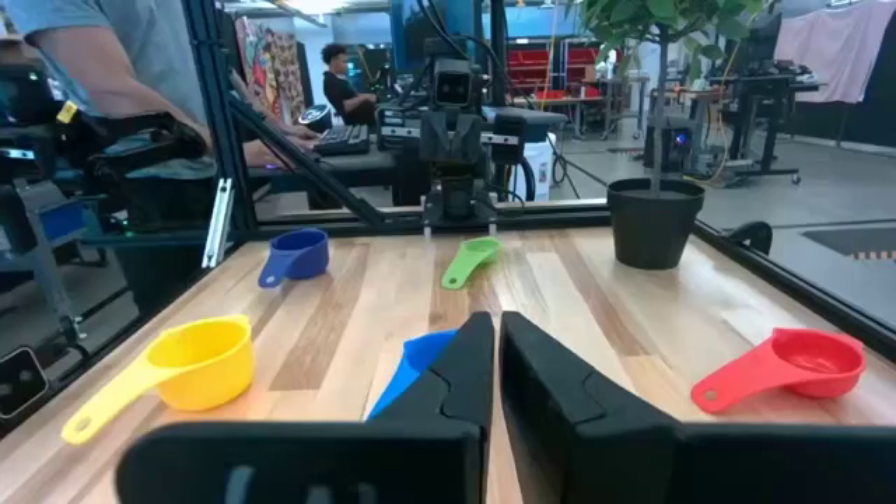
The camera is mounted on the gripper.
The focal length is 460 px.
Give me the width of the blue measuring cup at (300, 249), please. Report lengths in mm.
Best guess: 85 mm.
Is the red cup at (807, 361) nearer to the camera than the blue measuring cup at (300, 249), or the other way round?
The nearer one is the red cup.
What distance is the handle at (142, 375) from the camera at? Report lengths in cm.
The camera is 33.7 cm from the handle at (142, 375).
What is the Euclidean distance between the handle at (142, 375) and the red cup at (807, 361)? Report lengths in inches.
About 20.6 in apart.
